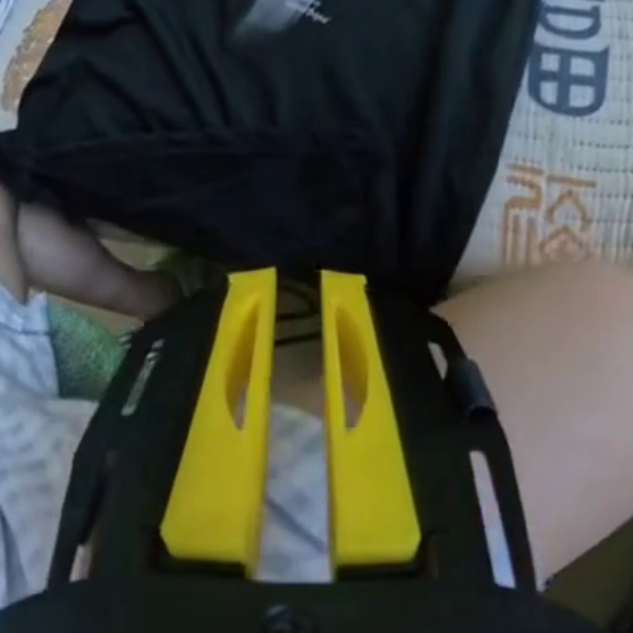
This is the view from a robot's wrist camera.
the spot at pixel column 195, row 125 observed depth: 35.4 centimetres
larger camera distance the spot at pixel column 45, row 138 or the spot at pixel column 279, row 611: the spot at pixel column 45, row 138
camera depth of the spot at pixel column 209, row 231: 39.4 centimetres
spatial distance the spot at pixel column 279, row 611 to the spot at pixel column 116, row 614: 2.1 centimetres
the spot at pixel column 116, row 614 z distance from camera: 4.6 centimetres
the spot at pixel column 353, row 591 camera distance: 5.1 centimetres
depth reading for the spot at pixel column 382, row 516: 6.6 centimetres
